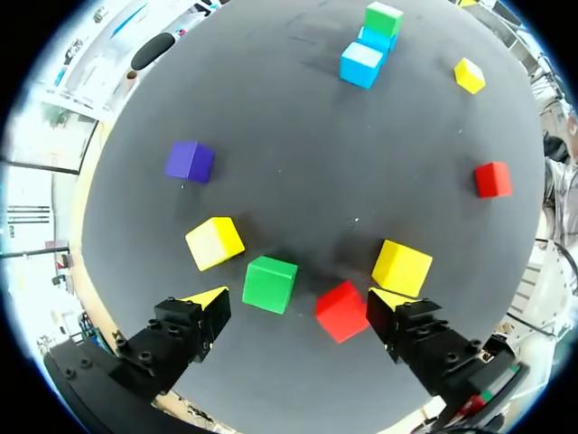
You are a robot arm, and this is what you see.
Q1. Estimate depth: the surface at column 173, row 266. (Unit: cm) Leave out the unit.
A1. 16.3

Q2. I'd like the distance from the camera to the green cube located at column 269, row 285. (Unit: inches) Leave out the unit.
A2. 4.6

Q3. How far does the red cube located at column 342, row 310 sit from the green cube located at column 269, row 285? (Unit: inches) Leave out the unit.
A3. 2.0

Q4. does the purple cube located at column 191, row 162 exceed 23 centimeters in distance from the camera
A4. no

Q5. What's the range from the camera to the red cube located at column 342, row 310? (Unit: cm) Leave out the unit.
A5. 11.2

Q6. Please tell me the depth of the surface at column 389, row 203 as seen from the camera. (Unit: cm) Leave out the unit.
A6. 13.5

